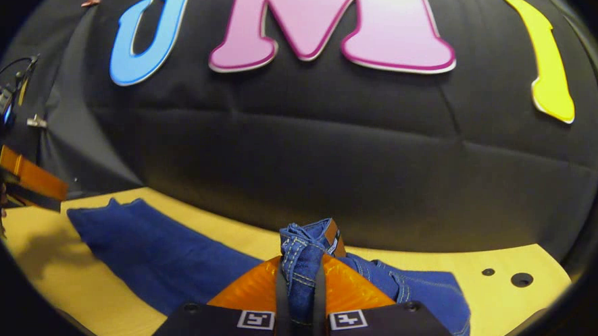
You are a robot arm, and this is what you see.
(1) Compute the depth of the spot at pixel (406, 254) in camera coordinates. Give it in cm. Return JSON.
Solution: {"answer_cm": 34.3}
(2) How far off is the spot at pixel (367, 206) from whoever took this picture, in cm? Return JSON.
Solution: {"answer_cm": 33.6}
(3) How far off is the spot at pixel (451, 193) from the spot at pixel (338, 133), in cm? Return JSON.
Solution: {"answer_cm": 21.2}
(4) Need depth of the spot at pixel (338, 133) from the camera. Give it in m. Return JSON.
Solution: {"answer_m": 0.301}
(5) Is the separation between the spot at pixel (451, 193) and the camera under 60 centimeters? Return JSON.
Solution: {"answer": true}
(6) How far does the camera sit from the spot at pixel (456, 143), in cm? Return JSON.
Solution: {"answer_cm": 25.3}
